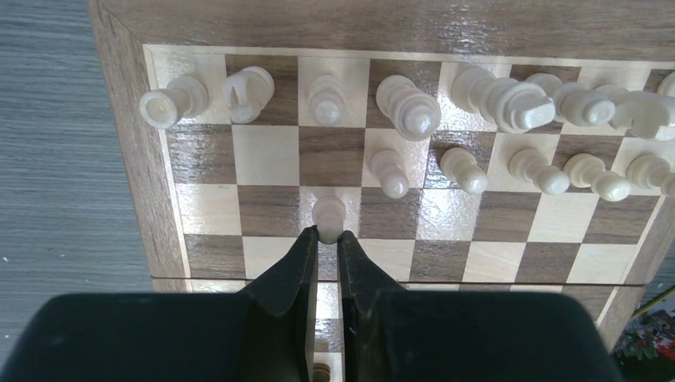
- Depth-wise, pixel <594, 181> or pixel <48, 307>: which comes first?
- pixel <48, 307>
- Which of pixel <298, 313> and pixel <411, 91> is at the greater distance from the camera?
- pixel <411, 91>
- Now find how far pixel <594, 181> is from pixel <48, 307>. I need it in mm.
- 186 millimeters
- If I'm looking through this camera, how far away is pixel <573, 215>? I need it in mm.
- 179 millimeters
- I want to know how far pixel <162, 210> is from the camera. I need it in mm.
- 175 millimeters
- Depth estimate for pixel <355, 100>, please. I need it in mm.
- 153 millimeters
